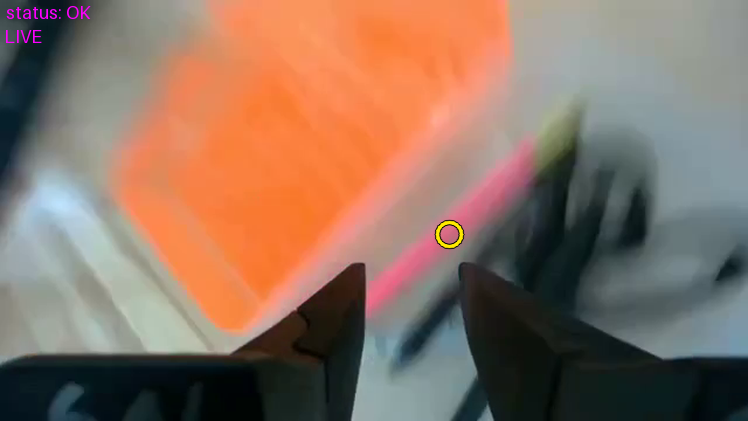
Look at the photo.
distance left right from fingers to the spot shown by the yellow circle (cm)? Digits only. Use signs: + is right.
2.7
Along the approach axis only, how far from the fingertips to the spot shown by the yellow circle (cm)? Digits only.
8.2
